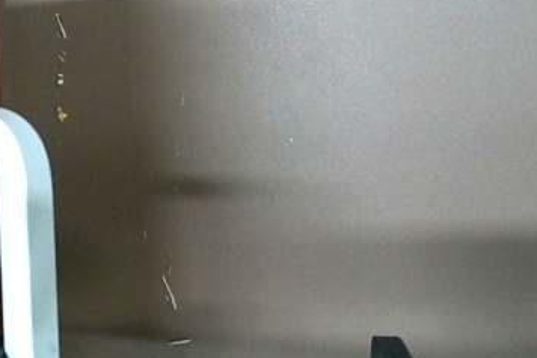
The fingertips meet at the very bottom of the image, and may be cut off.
The handle bar @ 29,259 is at a depth of 13.4 cm.
Lining up the fingers on the handle bar @ 29,259 means moving them 3.7 cm to the left and 3.5 cm up.
